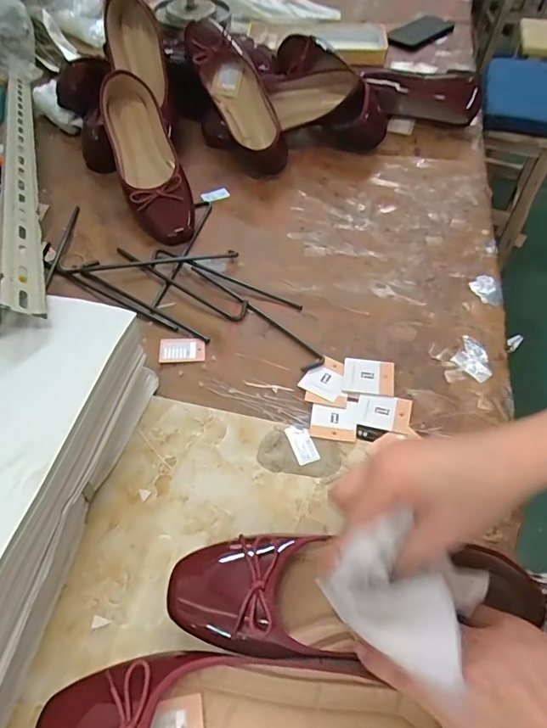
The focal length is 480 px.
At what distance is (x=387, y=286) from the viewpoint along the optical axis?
60.3 cm

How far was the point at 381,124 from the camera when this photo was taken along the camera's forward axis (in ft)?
2.522

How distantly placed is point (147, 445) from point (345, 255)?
1.180 feet

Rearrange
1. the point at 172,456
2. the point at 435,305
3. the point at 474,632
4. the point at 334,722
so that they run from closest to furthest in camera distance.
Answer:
the point at 474,632 → the point at 334,722 → the point at 172,456 → the point at 435,305

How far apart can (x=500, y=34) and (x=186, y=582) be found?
244.9 centimetres

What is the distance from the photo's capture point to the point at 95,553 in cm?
38.9

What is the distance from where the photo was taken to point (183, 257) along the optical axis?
0.617 metres

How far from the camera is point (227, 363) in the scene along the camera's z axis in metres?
0.518

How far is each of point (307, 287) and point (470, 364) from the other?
21.1 cm

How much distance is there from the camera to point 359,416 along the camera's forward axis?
0.470 m

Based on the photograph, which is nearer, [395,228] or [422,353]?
[422,353]

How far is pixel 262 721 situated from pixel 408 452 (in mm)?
202

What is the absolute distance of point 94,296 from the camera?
0.587 meters

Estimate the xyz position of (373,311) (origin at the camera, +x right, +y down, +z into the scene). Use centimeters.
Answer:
(11.7, -6.1, 56.4)

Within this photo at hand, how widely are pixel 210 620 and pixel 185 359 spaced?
26.4cm

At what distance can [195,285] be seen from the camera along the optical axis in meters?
0.597

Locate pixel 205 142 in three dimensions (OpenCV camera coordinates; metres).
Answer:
(-0.109, -0.360, 0.779)

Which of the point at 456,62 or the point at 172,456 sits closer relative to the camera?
the point at 172,456

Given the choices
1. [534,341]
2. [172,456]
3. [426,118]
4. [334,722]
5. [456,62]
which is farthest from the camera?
[534,341]

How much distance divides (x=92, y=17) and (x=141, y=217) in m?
0.665

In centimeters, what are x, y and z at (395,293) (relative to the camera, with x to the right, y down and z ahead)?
(15.1, -8.8, 59.5)

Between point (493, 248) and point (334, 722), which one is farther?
point (493, 248)

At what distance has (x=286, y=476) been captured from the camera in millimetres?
428
